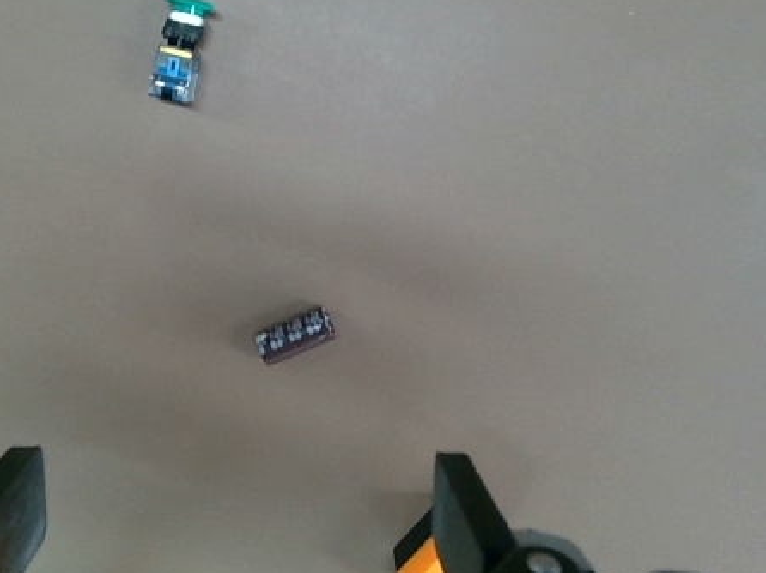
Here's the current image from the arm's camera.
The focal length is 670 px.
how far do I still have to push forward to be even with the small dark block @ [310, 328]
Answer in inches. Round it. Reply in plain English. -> Moving straight along its axis, the tool tip reaches the level of the small dark block @ [310, 328] after 15 in.
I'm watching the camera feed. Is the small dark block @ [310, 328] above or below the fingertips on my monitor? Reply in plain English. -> The small dark block @ [310, 328] appears above the fingertips in the 2D image.
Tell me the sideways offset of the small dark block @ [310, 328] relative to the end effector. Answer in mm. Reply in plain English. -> The side-to-side move that centers the gripper on the small dark block @ [310, 328] is 31 mm right.
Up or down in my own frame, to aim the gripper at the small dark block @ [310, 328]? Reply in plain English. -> For pointing at the small dark block @ [310, 328], the required vertical shift in gripper coordinates is down.
